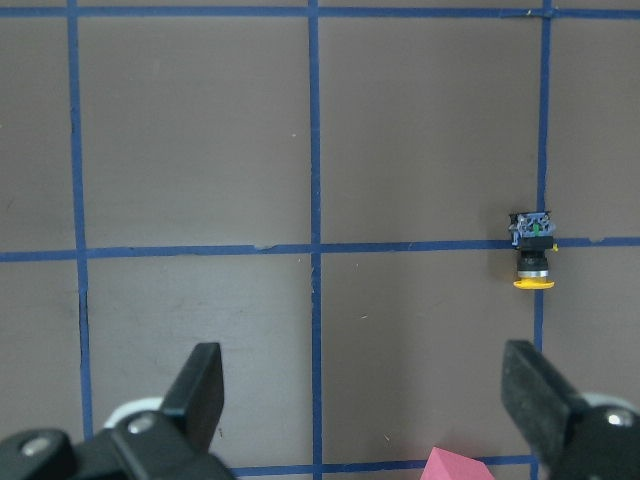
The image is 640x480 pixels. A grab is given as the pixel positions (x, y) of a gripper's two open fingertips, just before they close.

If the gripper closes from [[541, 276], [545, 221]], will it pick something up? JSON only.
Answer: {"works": false, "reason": "too_narrow"}

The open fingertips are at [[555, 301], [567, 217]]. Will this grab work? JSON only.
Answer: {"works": false, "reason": "misses"}

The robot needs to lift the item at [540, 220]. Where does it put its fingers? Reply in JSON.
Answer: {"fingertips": [[500, 250], [559, 246]]}

